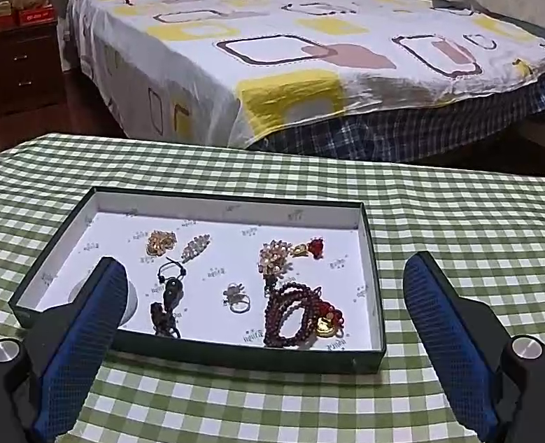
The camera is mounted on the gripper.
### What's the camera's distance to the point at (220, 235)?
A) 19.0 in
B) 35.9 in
A) 19.0 in

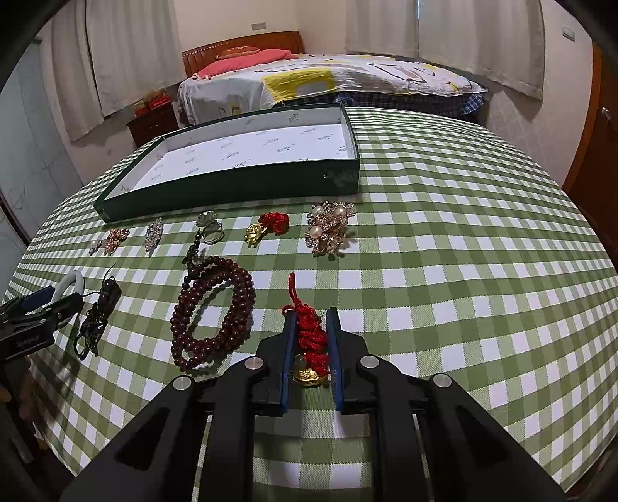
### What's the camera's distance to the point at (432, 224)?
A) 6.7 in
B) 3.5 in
A) 6.7 in

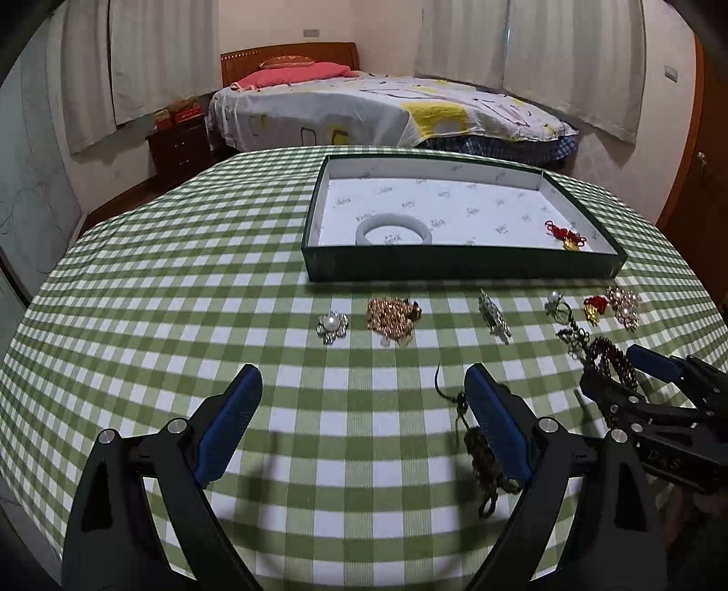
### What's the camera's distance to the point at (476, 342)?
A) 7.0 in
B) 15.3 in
A) 7.0 in

